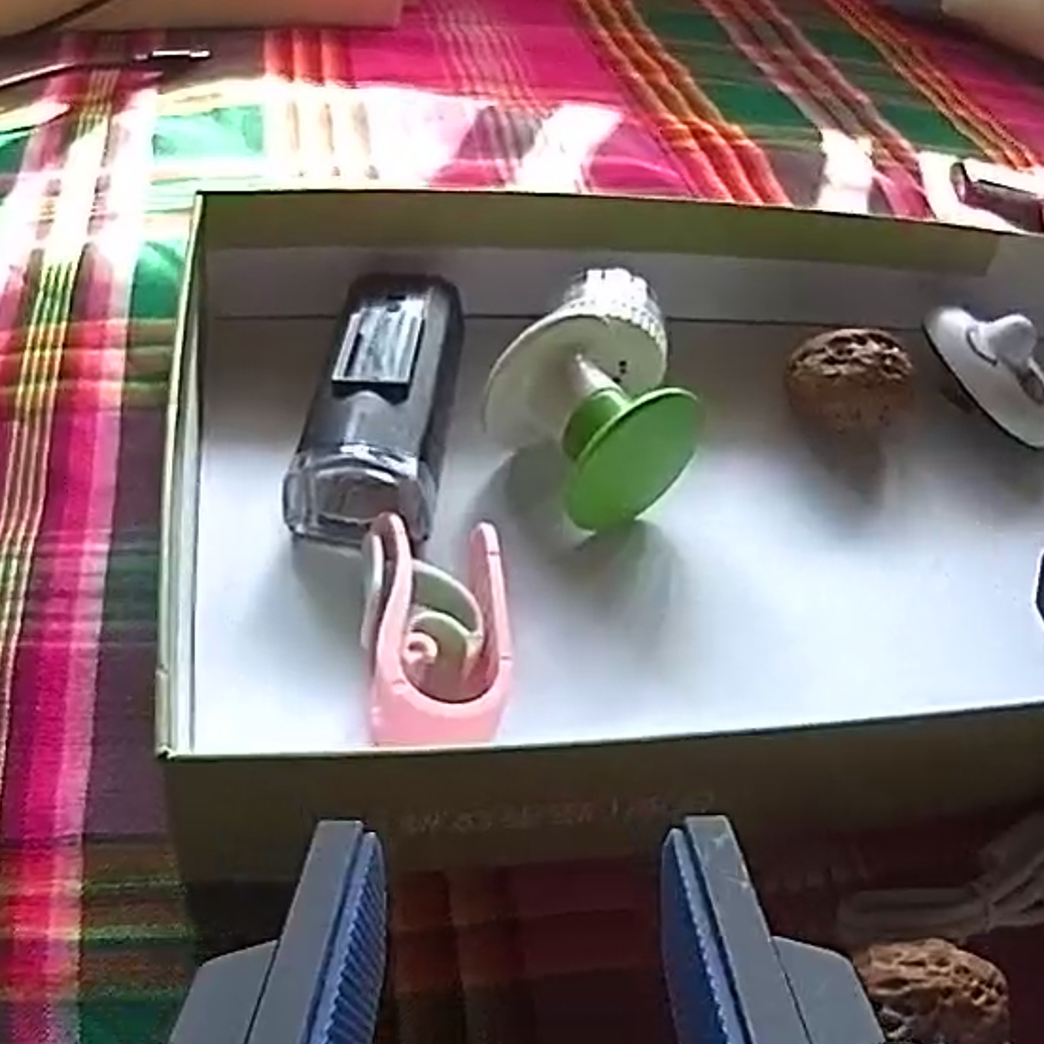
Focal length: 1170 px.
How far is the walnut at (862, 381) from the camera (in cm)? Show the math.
True size ≈ 2.9 cm
Opposite edges: (785, 381), (914, 381)
Size in the image = 914 − 785 = 129 px
Distance = focal length × true size / size in the image = 1170 × 2.9 / 129 = 26.3 cm
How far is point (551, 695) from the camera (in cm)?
20.4
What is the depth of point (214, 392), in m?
0.244
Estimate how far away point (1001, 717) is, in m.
0.169
